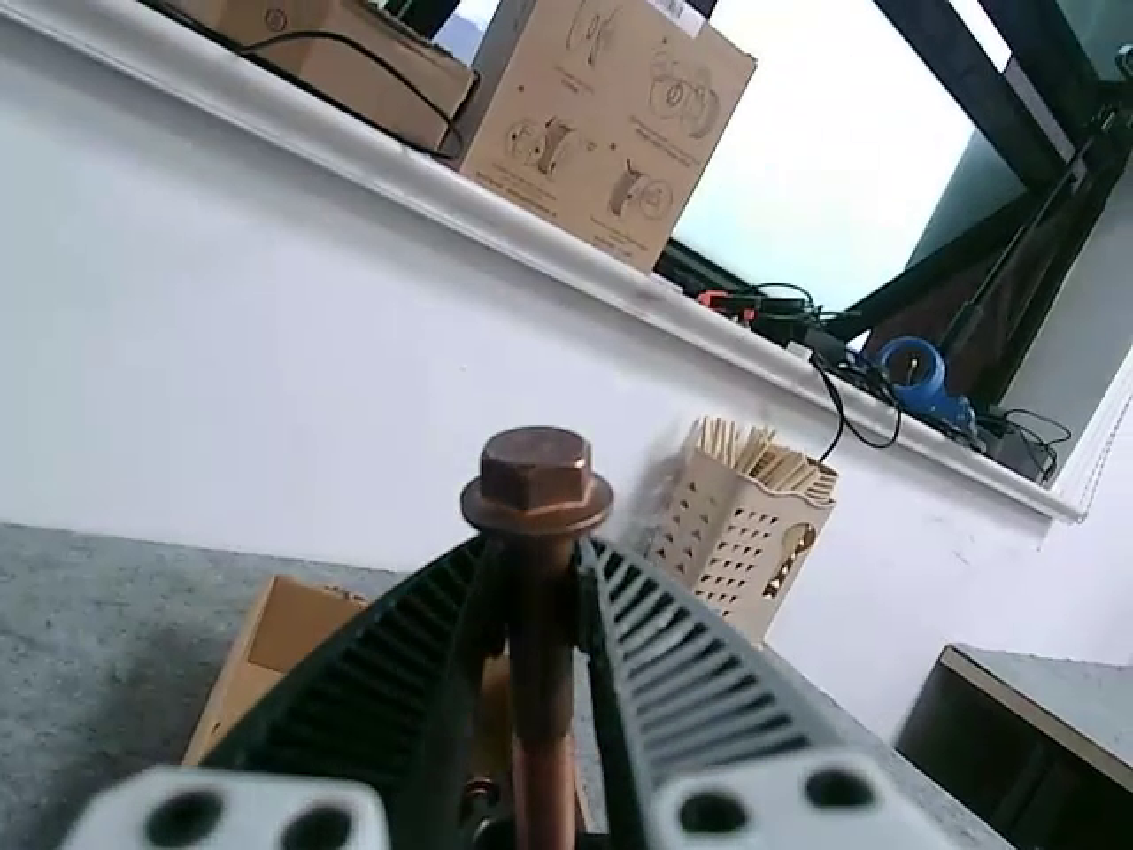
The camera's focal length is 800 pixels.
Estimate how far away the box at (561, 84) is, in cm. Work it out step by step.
Real size ~ 19.5 cm
Edge pixels: (482, 43), (708, 159)
Apparent size = sqrt((708 - 482)**2 + (159 - 43)**2) = 254 px
Depth = focal length * real size / apparent size = 800 * 19.5 / 254 = 61.4 cm
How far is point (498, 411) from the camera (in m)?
0.58
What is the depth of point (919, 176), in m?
1.45
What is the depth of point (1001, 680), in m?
1.09
